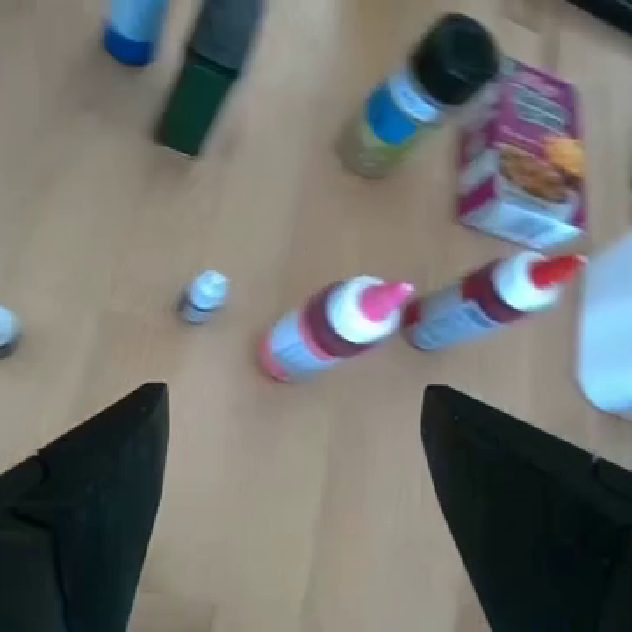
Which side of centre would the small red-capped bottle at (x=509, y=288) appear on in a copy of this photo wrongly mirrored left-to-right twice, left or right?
Right.
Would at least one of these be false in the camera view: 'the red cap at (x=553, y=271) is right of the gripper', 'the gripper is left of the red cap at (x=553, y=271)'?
No.
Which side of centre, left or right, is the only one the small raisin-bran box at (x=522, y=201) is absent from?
Left.
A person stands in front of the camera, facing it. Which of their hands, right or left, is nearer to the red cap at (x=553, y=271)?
Left.
